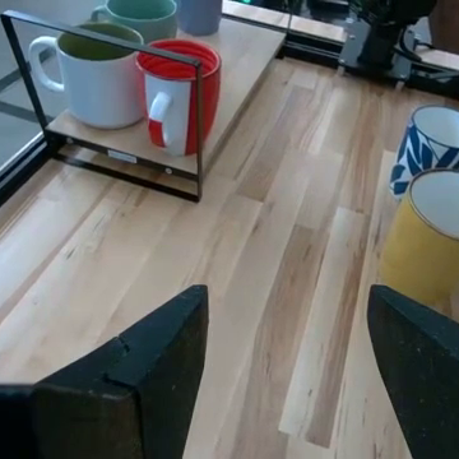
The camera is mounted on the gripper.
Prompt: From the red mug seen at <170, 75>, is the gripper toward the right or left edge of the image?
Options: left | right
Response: right

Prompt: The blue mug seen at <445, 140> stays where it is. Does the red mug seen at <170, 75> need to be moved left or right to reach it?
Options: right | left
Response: right

